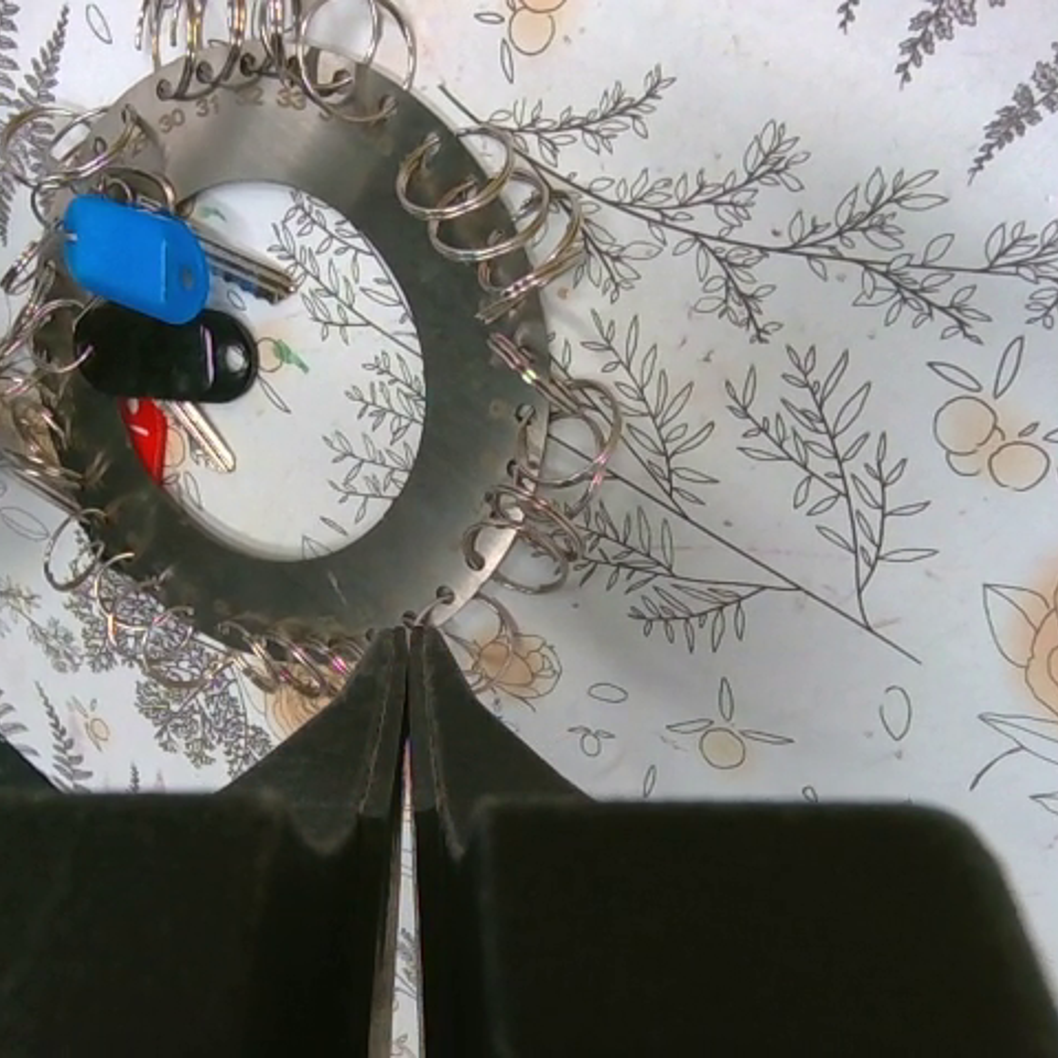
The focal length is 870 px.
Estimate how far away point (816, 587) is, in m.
0.16
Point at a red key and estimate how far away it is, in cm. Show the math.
Location: (144, 419)
Opposite edges: (138, 400), (162, 471)
Span in the image = sqrt((162 - 138)^2 + (471 - 400)^2) = 75 px
Actual span ≈ 1.9 cm
Depth = focal length * actual span / span in the image = 870 * 1.9 / 75 = 22.0 cm
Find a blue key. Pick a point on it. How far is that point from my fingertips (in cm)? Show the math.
Where the fingertips would meet: pixel (409, 650), depth ≈ 14.9 cm
Blue key: pixel (135, 258), depth ≈ 18.7 cm
Ahead = object depth - fingertip depth = 18.7 - 14.9 = 3.8 cm
Right of the fingertips ≈ -6.0 cm
Down from the fingertips ≈ -8.0 cm
Total distance = sqrt(ahead^2 + right^2 + down^2) = sqrt(3.8^2 + (-6.0)^2 + (-8.0)^2) = 10.7 cm
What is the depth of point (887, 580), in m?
0.15
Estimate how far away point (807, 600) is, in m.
0.16
